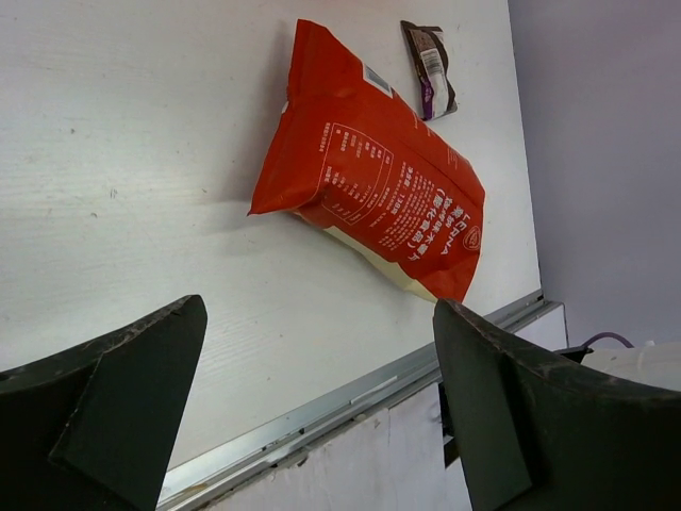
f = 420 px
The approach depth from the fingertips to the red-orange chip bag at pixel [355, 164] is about 17.2 centimeters.
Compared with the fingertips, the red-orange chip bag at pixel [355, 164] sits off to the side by 2.2 centimeters right.
